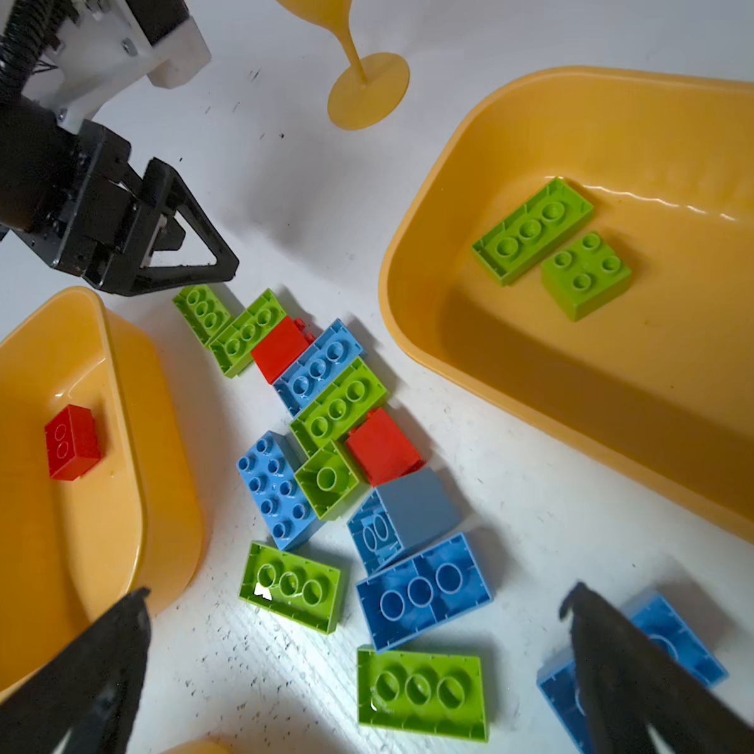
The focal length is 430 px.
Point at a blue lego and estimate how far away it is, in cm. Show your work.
Pixel: (432, 587)
Opposite edges: (366, 619), (477, 566)
Span in pixels = √((477 − 366)² + (619 − 566)²) = 123 px
Physical span ≈ 6.2 cm
Distance from the camera = focal length × physical span ÷ span in pixels = 430 × 6.2 ÷ 123 = 21.7 cm
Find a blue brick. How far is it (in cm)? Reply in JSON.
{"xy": [407, 514], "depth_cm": 21.5}
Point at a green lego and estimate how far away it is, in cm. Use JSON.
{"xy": [558, 210], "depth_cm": 25.3}
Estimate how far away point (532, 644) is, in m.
0.205
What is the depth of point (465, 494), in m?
0.237
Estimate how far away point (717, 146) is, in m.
0.200
